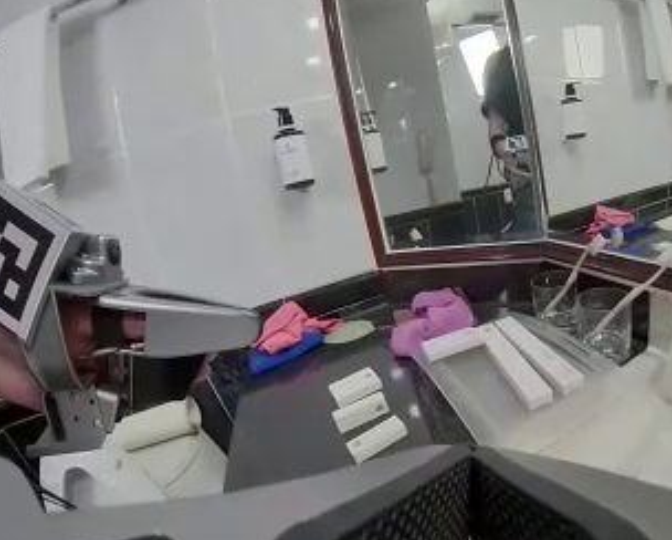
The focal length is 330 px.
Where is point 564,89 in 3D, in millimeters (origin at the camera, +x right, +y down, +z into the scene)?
(615, -548, 738)

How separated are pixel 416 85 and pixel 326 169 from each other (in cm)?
26.4

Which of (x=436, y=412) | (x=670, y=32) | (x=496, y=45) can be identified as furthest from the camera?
(x=670, y=32)

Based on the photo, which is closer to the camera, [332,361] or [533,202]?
[533,202]

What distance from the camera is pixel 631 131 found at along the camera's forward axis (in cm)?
80.3

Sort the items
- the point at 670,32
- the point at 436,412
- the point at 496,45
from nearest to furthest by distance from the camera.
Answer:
the point at 436,412, the point at 496,45, the point at 670,32

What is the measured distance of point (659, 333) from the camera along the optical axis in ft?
0.960

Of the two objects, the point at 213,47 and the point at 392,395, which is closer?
the point at 392,395

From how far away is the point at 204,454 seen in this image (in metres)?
0.763

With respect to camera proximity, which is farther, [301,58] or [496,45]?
[301,58]

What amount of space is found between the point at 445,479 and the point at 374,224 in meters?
0.701

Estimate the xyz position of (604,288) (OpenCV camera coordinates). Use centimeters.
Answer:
(35.9, 2.6, 35.3)

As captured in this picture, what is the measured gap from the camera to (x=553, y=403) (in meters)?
0.283

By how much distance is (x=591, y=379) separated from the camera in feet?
0.909

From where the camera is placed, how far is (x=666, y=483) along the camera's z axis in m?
0.162

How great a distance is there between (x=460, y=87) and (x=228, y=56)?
491 mm

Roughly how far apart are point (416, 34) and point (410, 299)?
58.3cm

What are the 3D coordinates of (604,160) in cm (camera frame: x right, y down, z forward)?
(84.5, -38.4, 81.8)

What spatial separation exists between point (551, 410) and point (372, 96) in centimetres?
68.3

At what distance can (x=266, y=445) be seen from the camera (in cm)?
46.8

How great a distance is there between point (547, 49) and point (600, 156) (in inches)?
15.37

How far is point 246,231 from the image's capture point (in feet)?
2.502

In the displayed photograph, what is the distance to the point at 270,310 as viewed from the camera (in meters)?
0.792
